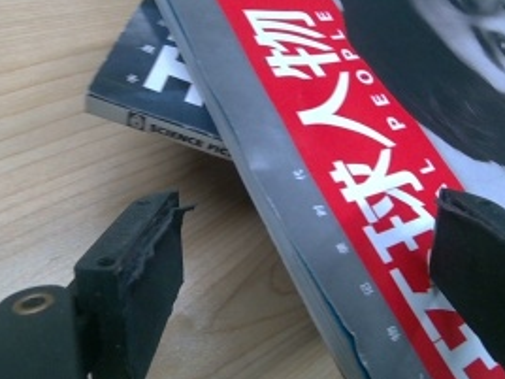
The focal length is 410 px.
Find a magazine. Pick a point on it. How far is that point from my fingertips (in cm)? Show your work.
Where the fingertips would meet: pixel (299, 220), depth ≈ 11.4 cm
Magazine: pixel (142, 95), depth ≈ 11.1 cm
Ahead = object depth - fingertip depth = 11.1 - 11.4 = -0.3 cm
Right of the fingertips ≈ -4.3 cm
Down from the fingertips ≈ -3.4 cm
Straight-line distance = √(ahead² + right² + down²) = √((-0.3)² + (-4.3)² + (-3.4)²) = 5.5 cm
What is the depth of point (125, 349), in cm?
6.7
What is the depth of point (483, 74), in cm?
16.0
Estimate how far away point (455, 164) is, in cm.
11.8
